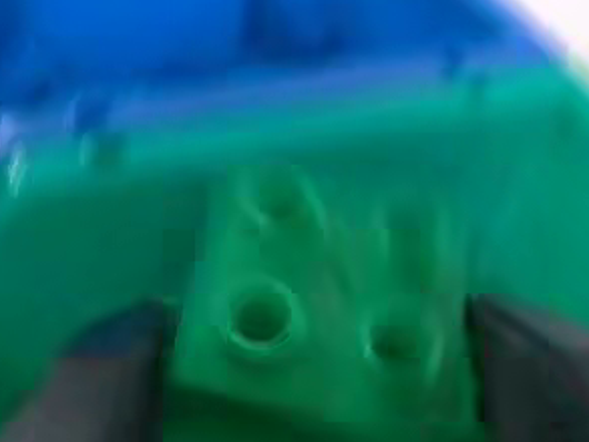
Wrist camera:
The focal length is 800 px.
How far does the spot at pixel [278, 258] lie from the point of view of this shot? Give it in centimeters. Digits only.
10.4
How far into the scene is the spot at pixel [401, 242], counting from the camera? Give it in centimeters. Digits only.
11.0
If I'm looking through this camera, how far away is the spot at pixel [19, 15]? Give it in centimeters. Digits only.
24.3
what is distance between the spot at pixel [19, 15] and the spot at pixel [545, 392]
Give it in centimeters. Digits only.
21.4
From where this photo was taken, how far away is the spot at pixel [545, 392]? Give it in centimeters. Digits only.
7.6
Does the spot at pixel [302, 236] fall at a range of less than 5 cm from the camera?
no
